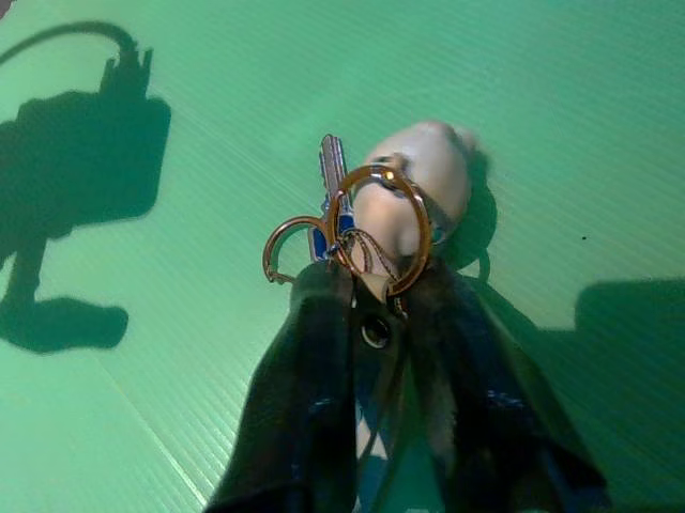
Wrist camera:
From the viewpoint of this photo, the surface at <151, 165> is 16.3 centimetres away.
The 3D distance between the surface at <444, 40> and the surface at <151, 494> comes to 16.8 centimetres.
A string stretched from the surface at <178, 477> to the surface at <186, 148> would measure 11.0 centimetres.
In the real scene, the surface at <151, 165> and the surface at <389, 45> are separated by 9.6 centimetres, point to point.
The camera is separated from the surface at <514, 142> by 12.5 centimetres.
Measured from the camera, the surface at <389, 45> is 14.8 centimetres away.
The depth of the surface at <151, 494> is 12.8 centimetres.
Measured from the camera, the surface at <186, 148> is 16.0 centimetres away.
